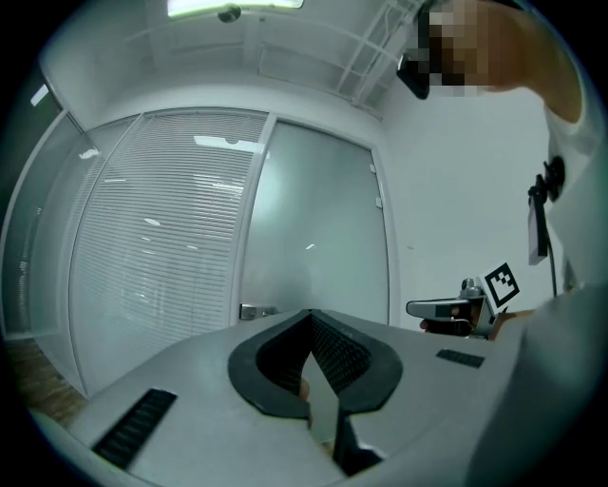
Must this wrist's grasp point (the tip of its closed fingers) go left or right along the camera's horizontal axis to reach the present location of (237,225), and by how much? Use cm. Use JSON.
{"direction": "left", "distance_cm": 31.5}

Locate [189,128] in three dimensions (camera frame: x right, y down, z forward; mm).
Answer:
(-747, -734, 635)

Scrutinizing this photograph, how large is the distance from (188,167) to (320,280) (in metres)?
0.930

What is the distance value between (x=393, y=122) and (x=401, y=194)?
91.3 cm

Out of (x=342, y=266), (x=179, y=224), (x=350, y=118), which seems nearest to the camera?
(x=179, y=224)

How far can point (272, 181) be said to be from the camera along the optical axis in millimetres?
761

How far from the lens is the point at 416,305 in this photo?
0.633 feet

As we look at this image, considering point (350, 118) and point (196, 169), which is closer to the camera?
point (196, 169)

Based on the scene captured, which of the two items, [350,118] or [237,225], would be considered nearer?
[237,225]

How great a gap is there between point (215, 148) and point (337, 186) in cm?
78.4

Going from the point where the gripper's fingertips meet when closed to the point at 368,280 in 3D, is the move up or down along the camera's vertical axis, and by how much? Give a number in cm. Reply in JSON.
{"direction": "down", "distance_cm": 17.5}

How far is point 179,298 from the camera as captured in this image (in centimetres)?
47.9

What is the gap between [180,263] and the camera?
1.675 ft

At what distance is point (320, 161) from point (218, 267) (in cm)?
88.5

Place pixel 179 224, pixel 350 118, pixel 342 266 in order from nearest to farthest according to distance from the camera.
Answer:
pixel 179 224 < pixel 342 266 < pixel 350 118

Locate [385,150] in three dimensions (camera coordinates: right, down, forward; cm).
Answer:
(77.3, -87.3, 113.7)

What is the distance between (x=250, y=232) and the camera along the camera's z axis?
26.15 inches

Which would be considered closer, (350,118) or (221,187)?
(221,187)

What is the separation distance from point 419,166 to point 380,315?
1.148 m

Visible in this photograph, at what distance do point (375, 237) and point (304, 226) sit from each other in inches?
19.13

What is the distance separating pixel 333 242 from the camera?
785 millimetres

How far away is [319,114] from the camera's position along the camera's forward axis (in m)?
0.991

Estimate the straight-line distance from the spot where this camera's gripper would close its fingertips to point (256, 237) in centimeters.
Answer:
61.3

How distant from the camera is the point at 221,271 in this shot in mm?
561

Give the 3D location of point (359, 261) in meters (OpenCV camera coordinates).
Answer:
(0.322, 0.114, 0.806)

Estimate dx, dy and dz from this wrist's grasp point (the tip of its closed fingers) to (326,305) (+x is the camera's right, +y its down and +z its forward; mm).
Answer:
(103, 274, 582)

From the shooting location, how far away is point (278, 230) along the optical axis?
2.329 feet
